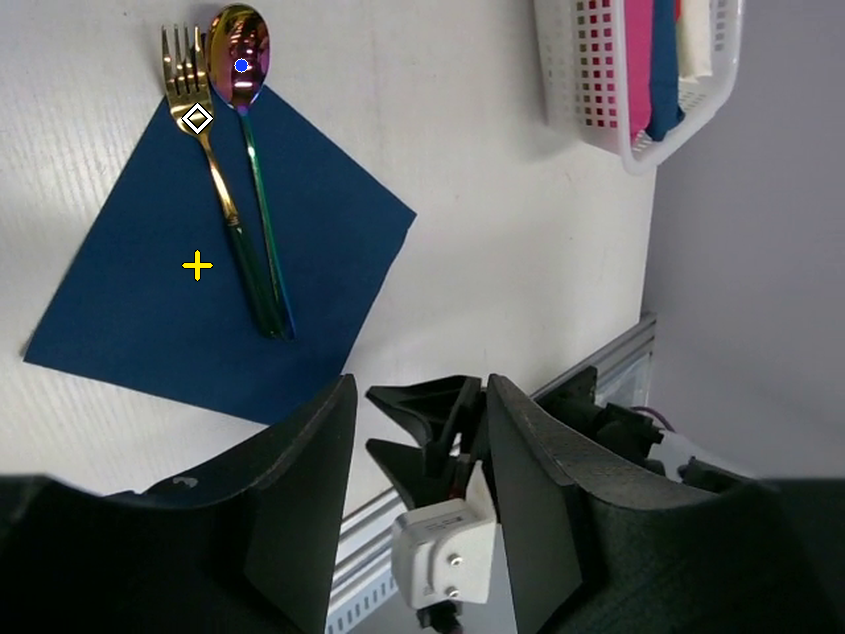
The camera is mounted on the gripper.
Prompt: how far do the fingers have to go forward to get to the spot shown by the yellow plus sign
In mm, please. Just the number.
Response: 147

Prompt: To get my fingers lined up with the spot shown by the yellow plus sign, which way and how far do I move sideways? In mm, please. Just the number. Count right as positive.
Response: -139

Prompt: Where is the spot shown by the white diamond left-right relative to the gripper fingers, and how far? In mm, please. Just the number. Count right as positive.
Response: -128

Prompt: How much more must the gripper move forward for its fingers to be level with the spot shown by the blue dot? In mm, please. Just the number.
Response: 210

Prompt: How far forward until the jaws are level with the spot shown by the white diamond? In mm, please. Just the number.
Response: 193

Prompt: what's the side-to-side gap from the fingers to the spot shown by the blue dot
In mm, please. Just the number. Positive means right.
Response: -101

